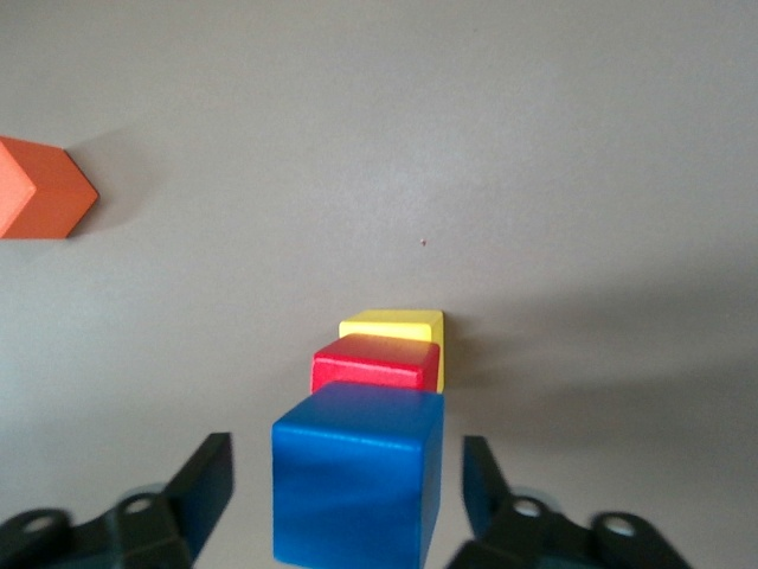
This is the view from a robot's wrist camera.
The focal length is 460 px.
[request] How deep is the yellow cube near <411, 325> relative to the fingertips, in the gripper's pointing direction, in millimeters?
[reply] 75 mm.
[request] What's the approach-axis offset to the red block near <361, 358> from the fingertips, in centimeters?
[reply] 3.3 cm.
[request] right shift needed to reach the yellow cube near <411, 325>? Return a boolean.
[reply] True
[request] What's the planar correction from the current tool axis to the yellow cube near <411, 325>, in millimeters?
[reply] 27 mm to the right, then 31 mm up.
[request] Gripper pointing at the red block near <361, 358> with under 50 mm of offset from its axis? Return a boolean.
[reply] True
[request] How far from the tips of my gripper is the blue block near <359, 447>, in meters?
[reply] 0.029 m.
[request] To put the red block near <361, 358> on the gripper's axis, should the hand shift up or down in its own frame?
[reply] Up.
